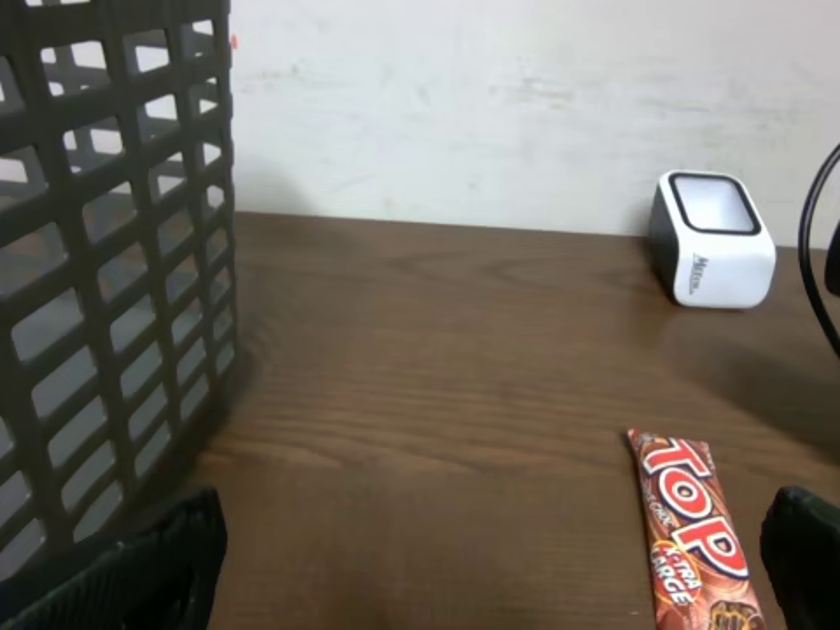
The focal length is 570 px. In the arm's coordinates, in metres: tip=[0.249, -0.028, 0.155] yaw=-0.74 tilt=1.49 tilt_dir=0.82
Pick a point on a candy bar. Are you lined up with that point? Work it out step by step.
Candy bar: pixel (706, 601)
Where the gripper would land, going straight down: below the picture
Offset right in the picture ≈ 0.111 m
Offset up in the picture ≈ 0.085 m
Picture right, in the arm's axes = (cos(yaw), sin(yaw)) = (cos(-0.74), sin(-0.74)) = (0.738, -0.674)
Picture up, in the arm's axes = (-sin(yaw), cos(yaw)) = (0.674, 0.738)
Move = offset right · picture right + offset up · picture up = 0.111 · (0.738, -0.674) + 0.085 · (0.674, 0.738) = (0.139, -0.012) m
New position = tip + move = (0.249, -0.028) + (0.139, -0.012) = (0.388, -0.040) m
Length of the move = √(0.139² + (-0.012)²) = 0.140 m
Lined up (within 0.02 m)? 0.140 ≥ 0.02, so no
